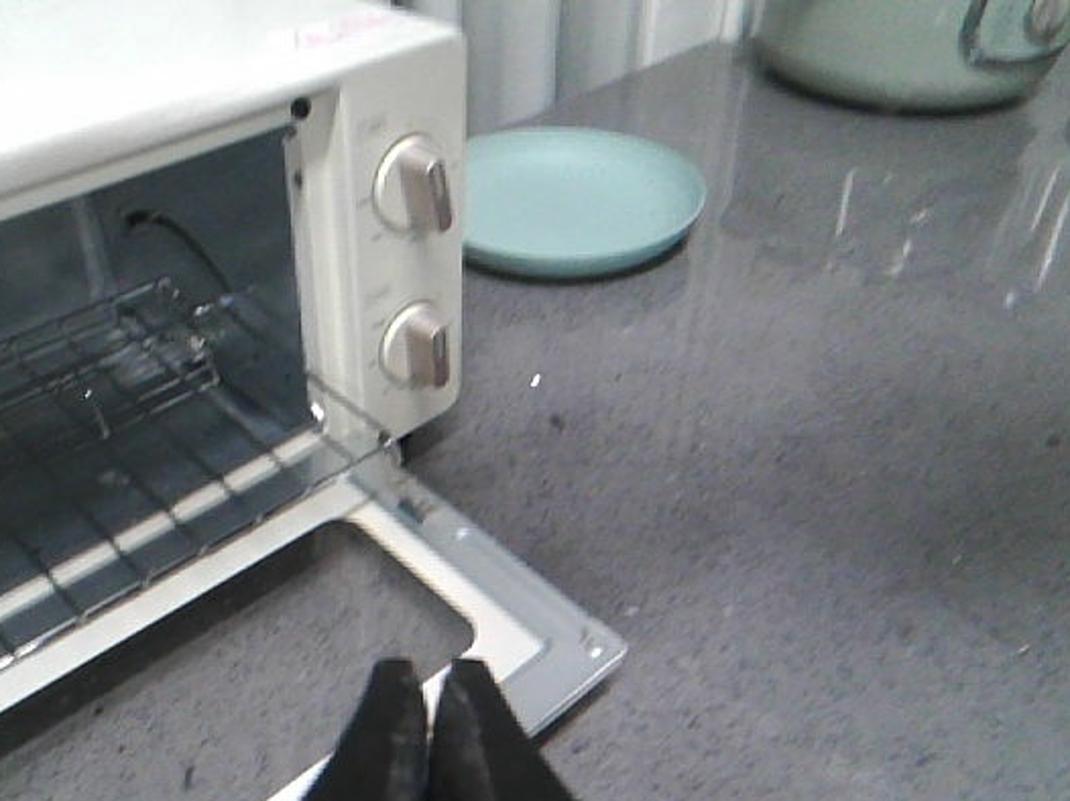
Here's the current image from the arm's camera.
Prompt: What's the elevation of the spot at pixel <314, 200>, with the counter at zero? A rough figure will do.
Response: 16 centimetres

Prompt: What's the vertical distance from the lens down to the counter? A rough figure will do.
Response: 32 centimetres

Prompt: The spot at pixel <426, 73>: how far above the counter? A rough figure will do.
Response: 20 centimetres

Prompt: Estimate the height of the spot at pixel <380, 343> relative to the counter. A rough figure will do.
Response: 9 centimetres

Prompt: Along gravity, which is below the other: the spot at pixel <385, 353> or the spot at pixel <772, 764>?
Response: The spot at pixel <772, 764>

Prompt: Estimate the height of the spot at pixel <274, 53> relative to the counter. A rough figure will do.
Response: 21 centimetres

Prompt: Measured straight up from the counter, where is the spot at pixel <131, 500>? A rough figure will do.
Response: 4 centimetres

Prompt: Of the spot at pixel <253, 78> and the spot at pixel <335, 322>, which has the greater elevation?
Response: The spot at pixel <253, 78>

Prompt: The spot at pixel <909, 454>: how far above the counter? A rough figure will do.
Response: 0 centimetres

